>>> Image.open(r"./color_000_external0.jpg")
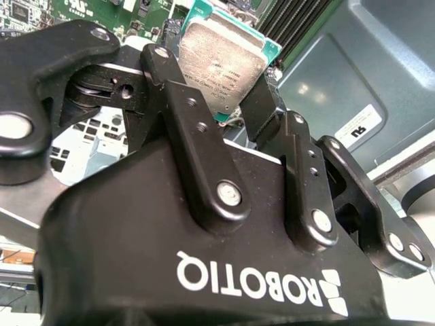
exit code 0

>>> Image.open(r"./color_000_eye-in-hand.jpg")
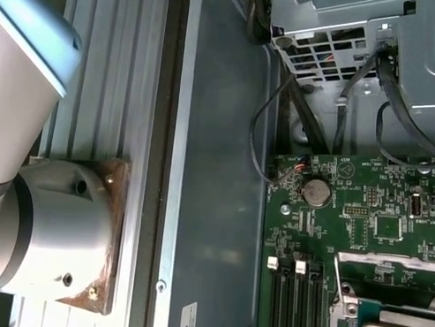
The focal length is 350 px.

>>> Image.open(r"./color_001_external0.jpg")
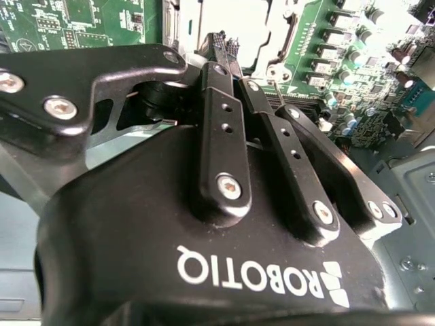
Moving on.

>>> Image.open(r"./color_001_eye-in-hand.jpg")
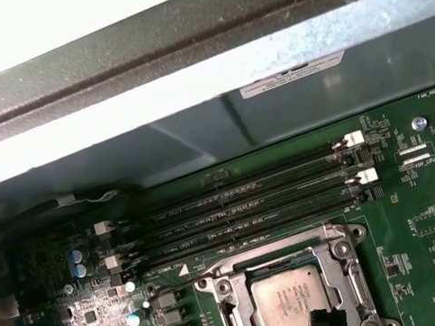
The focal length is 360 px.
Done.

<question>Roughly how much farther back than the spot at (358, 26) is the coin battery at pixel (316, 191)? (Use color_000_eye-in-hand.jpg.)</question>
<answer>0.9 inches.</answer>
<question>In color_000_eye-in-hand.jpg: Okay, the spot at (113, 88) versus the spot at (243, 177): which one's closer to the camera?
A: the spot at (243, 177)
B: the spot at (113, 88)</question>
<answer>A</answer>
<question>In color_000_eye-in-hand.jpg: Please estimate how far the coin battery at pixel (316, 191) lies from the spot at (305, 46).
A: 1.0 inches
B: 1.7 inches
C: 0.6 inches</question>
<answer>B</answer>
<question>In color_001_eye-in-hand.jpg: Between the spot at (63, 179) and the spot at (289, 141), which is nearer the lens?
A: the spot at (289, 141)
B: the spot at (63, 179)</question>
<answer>B</answer>
